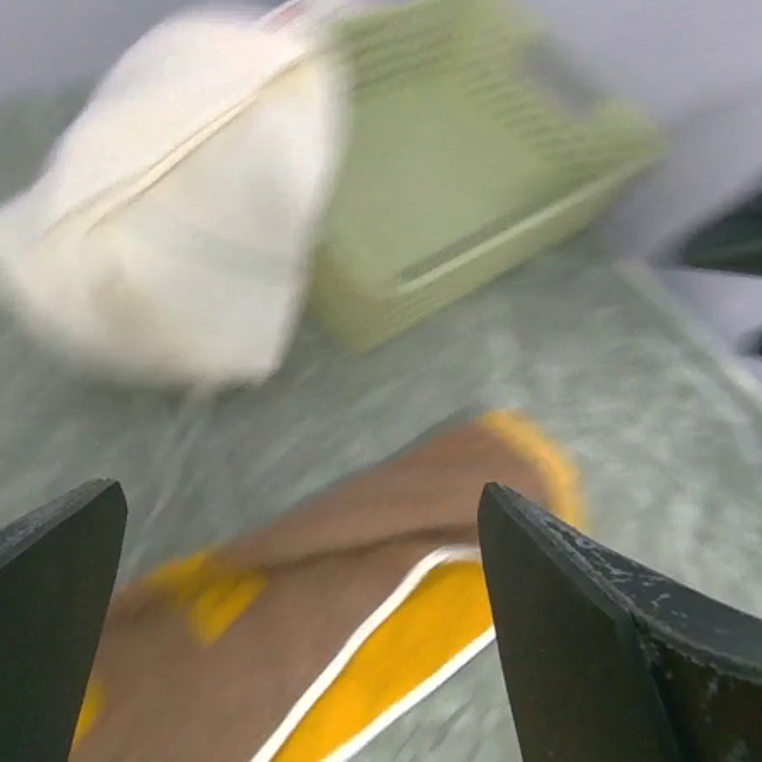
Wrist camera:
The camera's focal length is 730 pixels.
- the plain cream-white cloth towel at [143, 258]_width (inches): 6.4
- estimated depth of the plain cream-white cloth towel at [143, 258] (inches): 16.7
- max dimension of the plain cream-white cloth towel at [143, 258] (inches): 9.4
